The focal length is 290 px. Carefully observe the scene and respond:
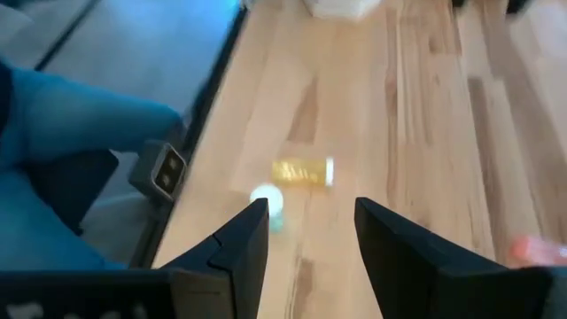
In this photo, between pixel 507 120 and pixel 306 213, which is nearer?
pixel 306 213

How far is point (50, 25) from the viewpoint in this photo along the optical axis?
183.2 centimetres

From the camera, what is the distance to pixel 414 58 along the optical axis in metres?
0.391

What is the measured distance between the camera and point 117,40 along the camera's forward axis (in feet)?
5.514

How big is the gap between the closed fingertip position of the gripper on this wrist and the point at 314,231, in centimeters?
18.1

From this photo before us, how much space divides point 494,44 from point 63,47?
2143 millimetres

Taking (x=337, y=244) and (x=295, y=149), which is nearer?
(x=337, y=244)

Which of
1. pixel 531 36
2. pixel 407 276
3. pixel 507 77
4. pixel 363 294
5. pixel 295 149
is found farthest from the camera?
pixel 531 36

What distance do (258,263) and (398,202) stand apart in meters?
0.243

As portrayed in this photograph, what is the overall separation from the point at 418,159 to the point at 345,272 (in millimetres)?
149

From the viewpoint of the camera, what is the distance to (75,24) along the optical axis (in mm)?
1809

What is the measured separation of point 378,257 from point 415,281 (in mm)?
19

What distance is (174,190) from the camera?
0.295 m

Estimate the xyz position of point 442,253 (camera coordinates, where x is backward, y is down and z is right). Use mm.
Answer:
(-64, 21, 34)

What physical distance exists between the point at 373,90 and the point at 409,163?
109 mm

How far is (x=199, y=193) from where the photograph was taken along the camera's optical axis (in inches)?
12.08

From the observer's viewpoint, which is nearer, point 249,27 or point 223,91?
point 223,91

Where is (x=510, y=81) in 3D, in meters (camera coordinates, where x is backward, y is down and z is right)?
(-0.364, -0.101, 0.284)

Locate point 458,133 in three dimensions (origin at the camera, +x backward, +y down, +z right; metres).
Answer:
(-0.330, -0.030, 0.196)

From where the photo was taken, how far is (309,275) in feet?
0.861

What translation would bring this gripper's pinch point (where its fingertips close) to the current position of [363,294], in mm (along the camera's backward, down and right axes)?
(-144, 101, 55)

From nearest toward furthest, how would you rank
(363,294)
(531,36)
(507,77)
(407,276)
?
(407,276) → (363,294) → (507,77) → (531,36)

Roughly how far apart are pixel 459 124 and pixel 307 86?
0.616 ft

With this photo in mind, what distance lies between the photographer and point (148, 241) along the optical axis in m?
0.283

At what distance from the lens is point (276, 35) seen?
0.428 meters

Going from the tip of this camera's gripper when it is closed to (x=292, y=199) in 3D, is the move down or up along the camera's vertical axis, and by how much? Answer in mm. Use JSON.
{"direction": "down", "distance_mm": 23}

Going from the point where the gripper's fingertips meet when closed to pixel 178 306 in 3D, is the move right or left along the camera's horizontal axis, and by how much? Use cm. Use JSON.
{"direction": "left", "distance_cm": 2.5}
